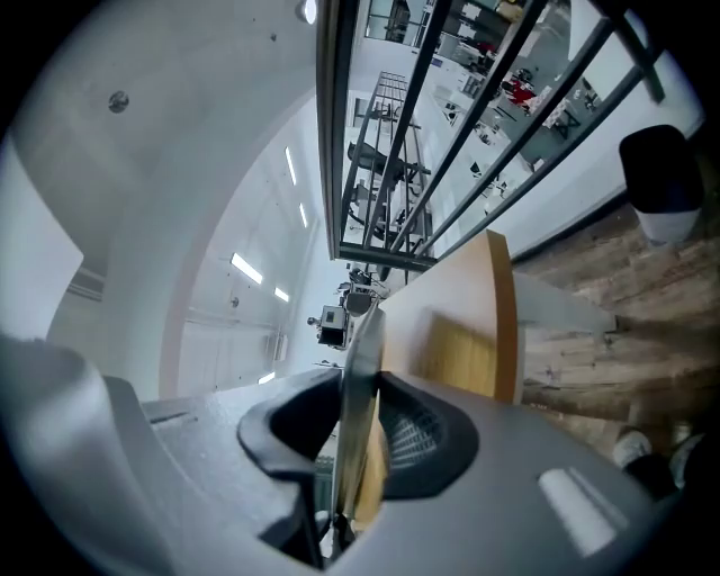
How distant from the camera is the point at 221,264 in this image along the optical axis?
2849 millimetres

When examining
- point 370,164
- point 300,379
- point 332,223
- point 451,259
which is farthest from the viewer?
point 370,164

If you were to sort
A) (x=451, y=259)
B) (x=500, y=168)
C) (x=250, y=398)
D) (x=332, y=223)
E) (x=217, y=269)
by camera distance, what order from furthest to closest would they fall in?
(x=217, y=269) → (x=332, y=223) → (x=500, y=168) → (x=451, y=259) → (x=250, y=398)

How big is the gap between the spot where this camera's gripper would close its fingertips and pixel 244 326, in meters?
4.936

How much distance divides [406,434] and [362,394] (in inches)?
1.35

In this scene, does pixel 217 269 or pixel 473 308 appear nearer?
pixel 473 308

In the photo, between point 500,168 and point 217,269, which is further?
point 217,269

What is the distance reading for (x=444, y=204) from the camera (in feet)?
4.508

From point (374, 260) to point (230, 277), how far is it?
3.574 metres

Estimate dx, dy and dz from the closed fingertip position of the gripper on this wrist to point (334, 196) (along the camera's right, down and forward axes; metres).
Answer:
(-0.104, -0.449, 0.561)

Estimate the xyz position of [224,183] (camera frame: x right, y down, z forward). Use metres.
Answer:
(-1.373, -1.062, 1.279)

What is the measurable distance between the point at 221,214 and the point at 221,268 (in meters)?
2.149

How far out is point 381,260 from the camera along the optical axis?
1224mm

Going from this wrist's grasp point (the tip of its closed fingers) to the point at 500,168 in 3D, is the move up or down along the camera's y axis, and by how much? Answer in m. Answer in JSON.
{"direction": "up", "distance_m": 0.413}

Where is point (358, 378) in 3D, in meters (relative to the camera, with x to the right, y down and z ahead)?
(-0.001, 0.053, 0.094)

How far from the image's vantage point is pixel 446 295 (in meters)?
0.151

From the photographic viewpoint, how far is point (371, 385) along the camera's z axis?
0.096 metres

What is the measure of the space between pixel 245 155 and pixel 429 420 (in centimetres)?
248.6

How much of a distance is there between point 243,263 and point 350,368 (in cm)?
357.1

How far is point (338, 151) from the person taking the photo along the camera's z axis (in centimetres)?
46.9

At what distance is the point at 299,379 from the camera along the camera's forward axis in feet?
0.261

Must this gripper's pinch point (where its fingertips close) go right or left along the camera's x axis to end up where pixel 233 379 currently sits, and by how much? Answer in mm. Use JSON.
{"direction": "left", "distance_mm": 3094}

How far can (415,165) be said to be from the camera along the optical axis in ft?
5.432

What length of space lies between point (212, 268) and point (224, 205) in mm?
1993

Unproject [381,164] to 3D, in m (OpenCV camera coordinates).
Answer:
(0.256, -1.512, 1.793)

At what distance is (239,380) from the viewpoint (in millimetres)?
3520

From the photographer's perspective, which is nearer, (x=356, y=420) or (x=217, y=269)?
(x=356, y=420)
